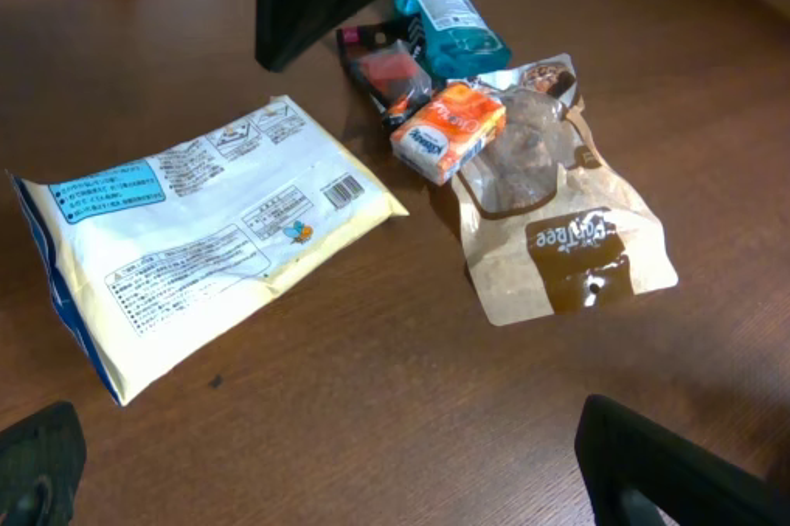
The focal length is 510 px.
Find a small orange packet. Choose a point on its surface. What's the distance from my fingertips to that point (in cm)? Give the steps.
Where the fingertips would meet: pixel (327, 426), depth: about 9.5 cm
Small orange packet: pixel (458, 123), depth: about 37.6 cm
Ahead = object depth - fingertip depth = 37.6 - 9.5 = 28.1 cm
Right of the fingertips: about 9.5 cm
Down from the fingertips: about -12.6 cm
Distance = sqrt(ahead^2 + right^2 + down^2) = sqrt(28.1^2 + 9.5^2 + (-12.6)^2) = 32.2 cm
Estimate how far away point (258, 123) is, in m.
0.337
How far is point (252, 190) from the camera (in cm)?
31.4
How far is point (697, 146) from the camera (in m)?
0.500
